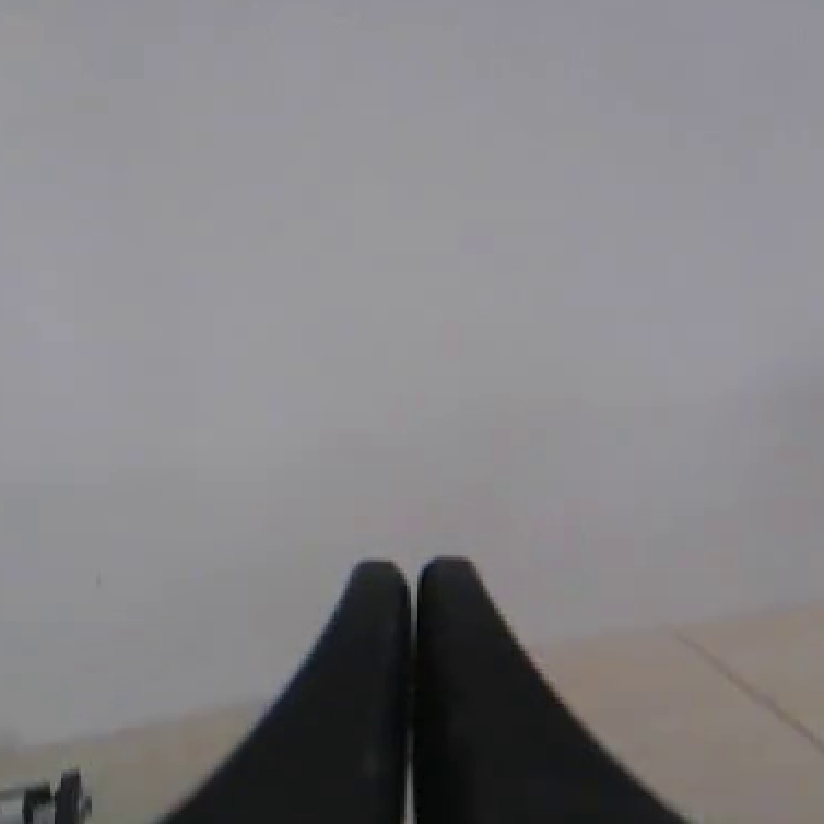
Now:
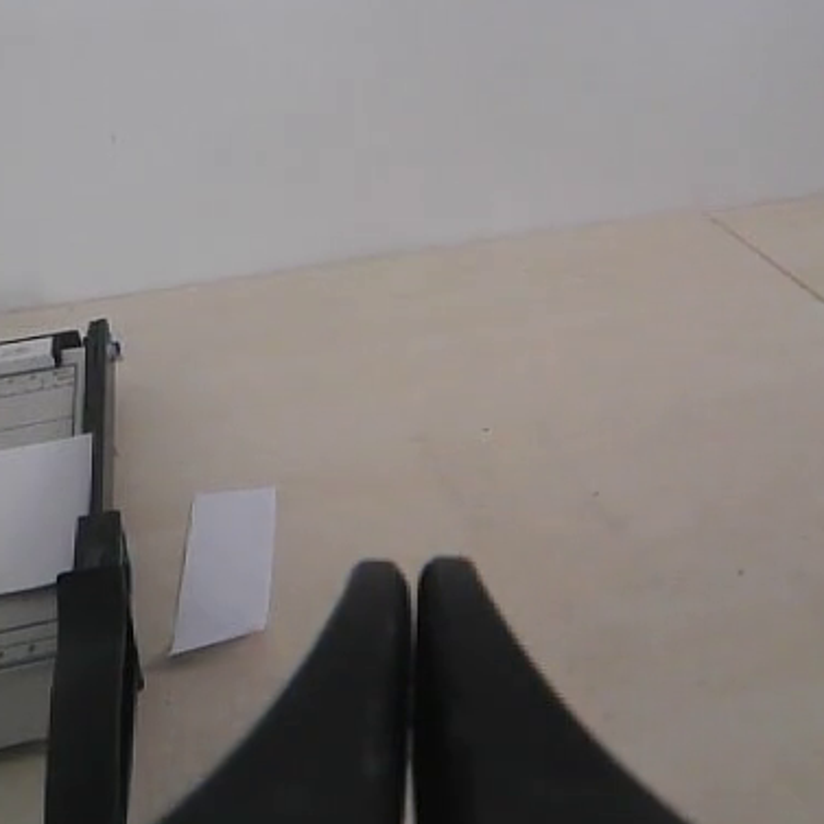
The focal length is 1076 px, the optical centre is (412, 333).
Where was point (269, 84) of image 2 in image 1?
[252, 522]
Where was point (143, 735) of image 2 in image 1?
out of view
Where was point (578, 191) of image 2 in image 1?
[548, 612]
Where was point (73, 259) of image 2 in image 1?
[51, 701]
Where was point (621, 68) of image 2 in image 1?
[579, 497]
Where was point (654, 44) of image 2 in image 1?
[606, 475]
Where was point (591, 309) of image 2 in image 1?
hidden
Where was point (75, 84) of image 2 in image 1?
[70, 530]
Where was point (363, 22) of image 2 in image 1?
[339, 464]
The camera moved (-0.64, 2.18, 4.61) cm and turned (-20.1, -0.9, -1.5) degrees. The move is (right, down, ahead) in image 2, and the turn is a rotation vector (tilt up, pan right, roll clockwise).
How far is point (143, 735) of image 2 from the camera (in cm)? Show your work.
In image 1: out of view, so can't triangulate
Depth: about 37.0 cm
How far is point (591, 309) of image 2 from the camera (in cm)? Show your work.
In image 1: hidden, so can't triangulate
Depth: about 62.6 cm
